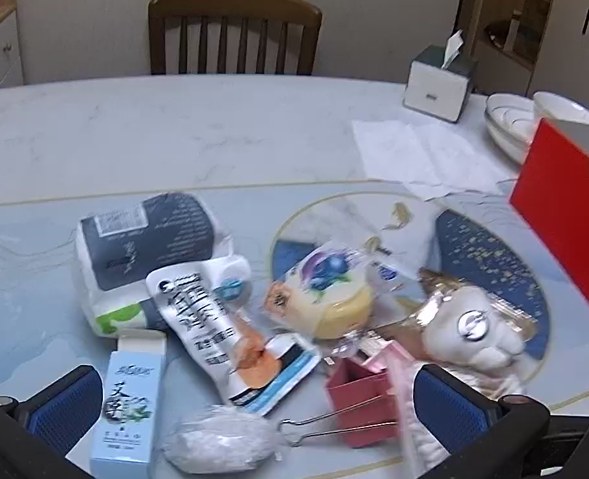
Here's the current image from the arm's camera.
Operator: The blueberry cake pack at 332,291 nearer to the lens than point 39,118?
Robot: Yep.
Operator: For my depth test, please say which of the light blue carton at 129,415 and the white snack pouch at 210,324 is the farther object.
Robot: The white snack pouch.
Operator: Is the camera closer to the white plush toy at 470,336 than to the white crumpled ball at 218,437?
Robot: Nope.
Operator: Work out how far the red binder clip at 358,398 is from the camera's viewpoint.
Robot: 247 millimeters.
